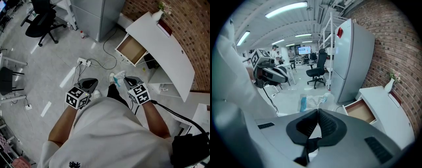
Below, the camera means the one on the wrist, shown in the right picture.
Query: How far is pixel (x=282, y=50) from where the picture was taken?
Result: Around 4.41 metres
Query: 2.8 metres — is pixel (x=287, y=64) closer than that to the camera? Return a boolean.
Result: True
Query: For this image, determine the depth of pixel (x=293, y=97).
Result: Around 1.39 metres
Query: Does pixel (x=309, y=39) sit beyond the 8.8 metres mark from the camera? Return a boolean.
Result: False
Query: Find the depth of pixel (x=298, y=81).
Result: Around 2.07 metres
